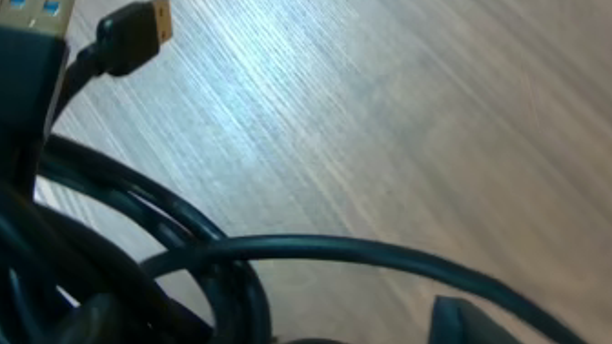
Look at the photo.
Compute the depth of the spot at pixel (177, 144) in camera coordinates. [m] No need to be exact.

0.35

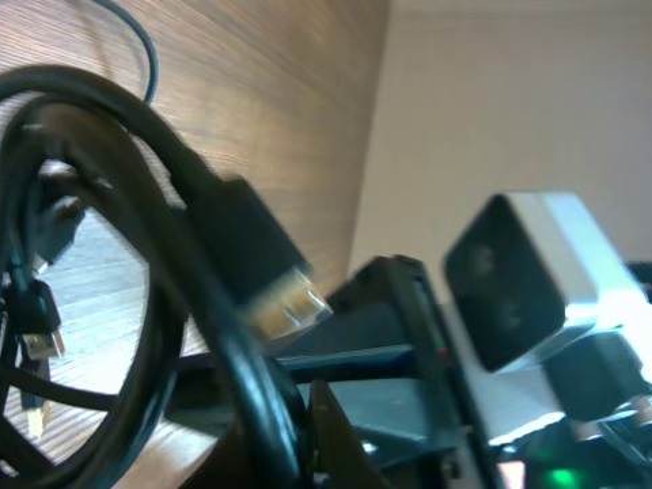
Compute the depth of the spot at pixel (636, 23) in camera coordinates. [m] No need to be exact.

0.75

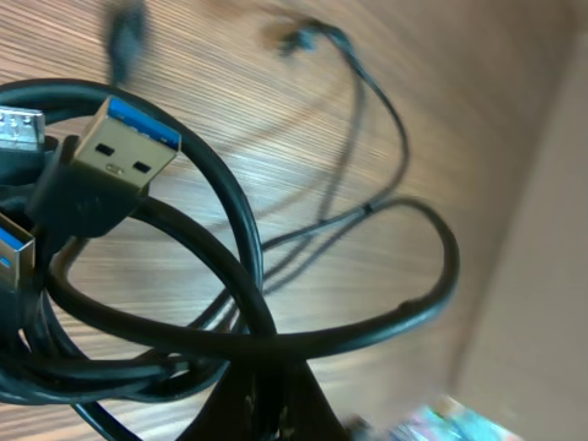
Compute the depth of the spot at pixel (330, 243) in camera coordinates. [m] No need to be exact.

0.42

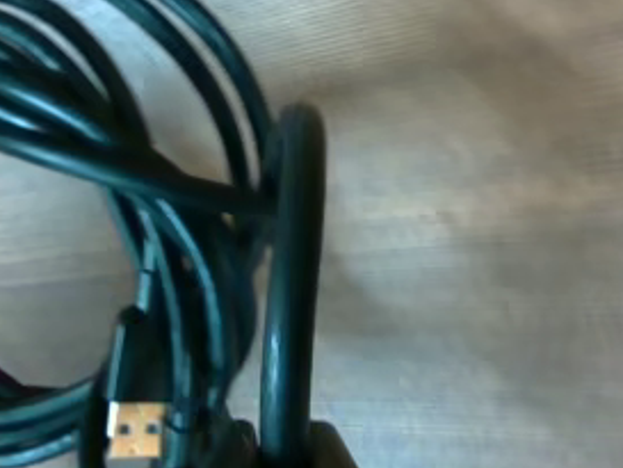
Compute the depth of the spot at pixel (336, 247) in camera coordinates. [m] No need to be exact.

0.26

